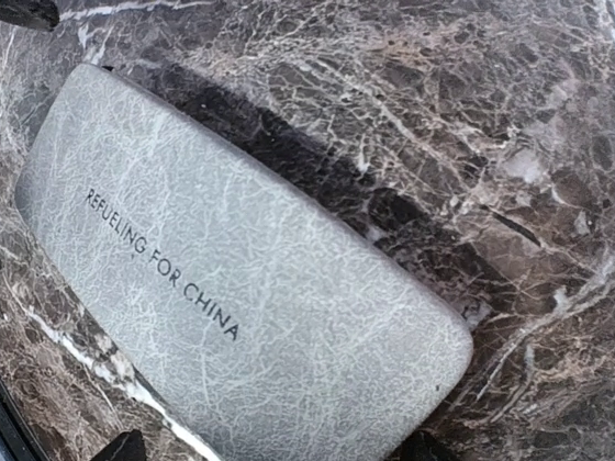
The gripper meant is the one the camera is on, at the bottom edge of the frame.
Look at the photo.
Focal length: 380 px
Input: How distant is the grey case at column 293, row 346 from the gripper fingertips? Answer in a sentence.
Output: The grey case at column 293, row 346 sits 1.4 in from the gripper's fingertips.
